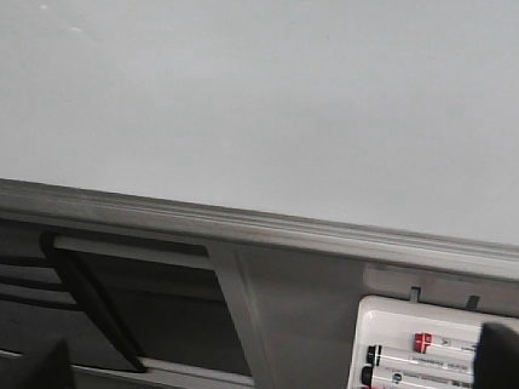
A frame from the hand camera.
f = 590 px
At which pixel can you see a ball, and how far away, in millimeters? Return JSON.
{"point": null, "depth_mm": null}

